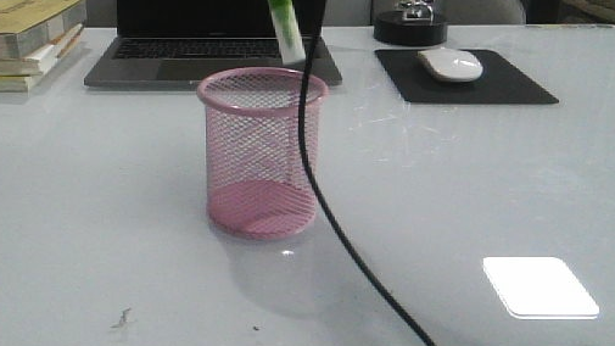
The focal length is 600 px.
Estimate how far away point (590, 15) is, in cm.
159.8
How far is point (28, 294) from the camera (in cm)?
36.5
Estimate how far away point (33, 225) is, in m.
0.434
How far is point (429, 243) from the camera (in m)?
0.410
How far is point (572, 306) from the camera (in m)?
0.351
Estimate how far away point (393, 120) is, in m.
0.605
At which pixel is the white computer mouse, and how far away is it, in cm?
(451, 65), 69.2 cm
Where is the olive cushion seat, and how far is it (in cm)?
(594, 4), 158.6 cm
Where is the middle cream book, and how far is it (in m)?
(35, 61), 0.697 m
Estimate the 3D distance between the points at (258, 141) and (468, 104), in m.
0.353
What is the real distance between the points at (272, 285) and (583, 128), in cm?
39.5
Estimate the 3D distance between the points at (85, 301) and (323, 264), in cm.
15.0
